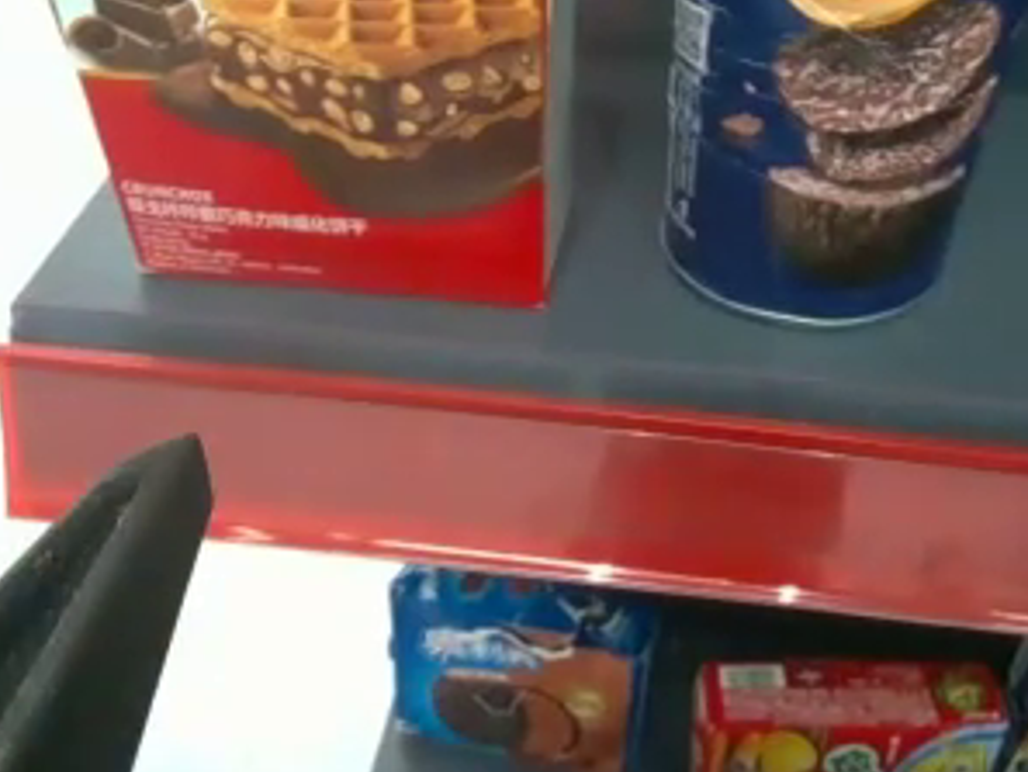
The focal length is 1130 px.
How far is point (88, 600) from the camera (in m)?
0.098
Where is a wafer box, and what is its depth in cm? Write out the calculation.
Pixel: (323, 57)
Edge pixels: (91, 109), (565, 109)
Size in the image = 565 − 91 = 474 px
Real size ≈ 9.5 cm
Distance from the camera = focal length × real size ÷ size in the image = 1130 × 9.5 ÷ 474 = 22.6 cm
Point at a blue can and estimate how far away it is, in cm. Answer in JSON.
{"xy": [846, 15], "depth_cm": 19.5}
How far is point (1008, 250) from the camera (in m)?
0.265
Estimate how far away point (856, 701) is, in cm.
54.1
